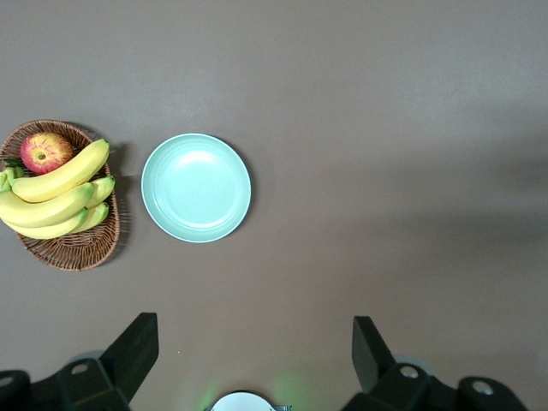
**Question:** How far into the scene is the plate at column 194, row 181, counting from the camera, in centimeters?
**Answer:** 61.3 cm

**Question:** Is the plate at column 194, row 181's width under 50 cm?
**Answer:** yes

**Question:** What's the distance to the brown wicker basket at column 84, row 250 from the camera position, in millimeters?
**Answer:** 644 mm

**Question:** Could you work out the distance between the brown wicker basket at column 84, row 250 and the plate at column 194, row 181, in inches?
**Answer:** 10.3 in

